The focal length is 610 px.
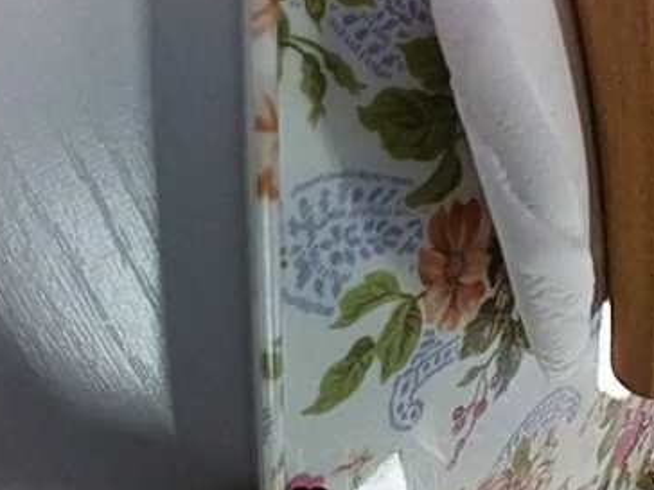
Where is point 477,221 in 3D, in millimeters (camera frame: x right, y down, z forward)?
(29, -4, 116)

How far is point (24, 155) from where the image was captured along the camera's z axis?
2.61 inches

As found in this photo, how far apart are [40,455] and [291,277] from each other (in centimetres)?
4.5

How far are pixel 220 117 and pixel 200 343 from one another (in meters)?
0.03

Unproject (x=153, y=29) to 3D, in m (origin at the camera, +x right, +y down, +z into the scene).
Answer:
(-0.022, -0.027, 0.072)

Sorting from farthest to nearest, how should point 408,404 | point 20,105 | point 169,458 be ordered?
point 408,404 > point 169,458 > point 20,105

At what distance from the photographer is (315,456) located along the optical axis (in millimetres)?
105

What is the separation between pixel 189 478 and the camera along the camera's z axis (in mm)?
92

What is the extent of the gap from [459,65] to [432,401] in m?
0.07

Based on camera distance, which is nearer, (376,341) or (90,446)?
(90,446)

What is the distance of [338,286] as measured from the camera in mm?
99

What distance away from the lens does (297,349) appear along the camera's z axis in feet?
0.32

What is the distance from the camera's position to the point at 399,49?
0.10 m

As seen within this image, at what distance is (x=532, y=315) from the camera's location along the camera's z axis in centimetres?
11.5

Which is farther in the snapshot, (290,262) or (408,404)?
(408,404)

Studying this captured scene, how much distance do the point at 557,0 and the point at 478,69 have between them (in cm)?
2.8

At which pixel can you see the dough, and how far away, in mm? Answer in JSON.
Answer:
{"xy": [516, 130], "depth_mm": 96}

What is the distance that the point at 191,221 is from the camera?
82 millimetres
